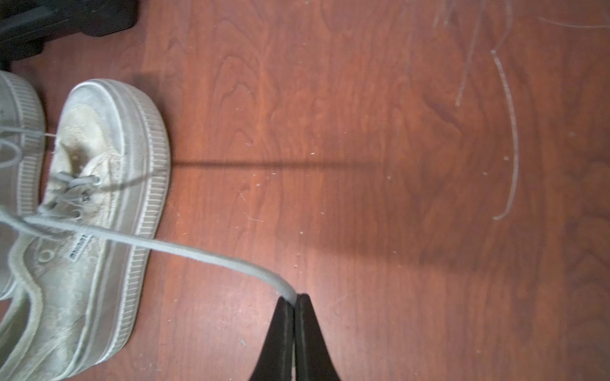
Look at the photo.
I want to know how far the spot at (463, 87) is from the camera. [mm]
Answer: 158mm from the camera.
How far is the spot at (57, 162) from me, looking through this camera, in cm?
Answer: Roughly 19cm.
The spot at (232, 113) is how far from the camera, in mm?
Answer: Approximately 202mm.
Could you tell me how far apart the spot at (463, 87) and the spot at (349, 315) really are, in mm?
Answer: I'd say 182mm.
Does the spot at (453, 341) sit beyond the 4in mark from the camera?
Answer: yes
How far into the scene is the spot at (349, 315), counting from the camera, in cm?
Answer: 16cm or so.
